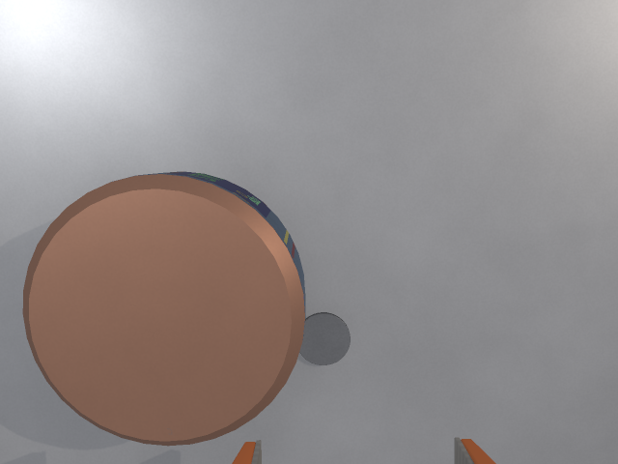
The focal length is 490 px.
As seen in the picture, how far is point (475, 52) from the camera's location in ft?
0.545

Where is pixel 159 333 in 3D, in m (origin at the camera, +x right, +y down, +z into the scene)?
(-0.044, 0.030, 0.143)

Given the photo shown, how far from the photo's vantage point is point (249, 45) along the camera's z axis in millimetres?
165

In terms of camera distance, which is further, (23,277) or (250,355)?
(23,277)

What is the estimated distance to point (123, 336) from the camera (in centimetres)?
14.3

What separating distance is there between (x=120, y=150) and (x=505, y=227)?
140 millimetres

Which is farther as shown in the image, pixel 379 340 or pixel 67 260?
pixel 379 340

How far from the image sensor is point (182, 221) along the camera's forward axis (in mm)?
138

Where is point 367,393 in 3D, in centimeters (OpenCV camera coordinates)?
(2.2, 6.1, 18.4)

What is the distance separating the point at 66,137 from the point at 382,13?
4.60 inches

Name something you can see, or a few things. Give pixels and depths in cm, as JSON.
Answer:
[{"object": "coin", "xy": [324, 338], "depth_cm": 17.9}, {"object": "can", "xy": [166, 306], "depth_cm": 14.2}]

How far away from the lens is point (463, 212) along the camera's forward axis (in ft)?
0.571

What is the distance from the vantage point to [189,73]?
166 millimetres

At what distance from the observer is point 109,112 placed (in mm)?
168

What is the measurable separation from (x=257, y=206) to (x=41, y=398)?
11.5 centimetres

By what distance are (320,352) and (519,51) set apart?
0.127 meters

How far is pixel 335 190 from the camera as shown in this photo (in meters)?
0.173

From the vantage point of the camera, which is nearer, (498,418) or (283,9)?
(283,9)
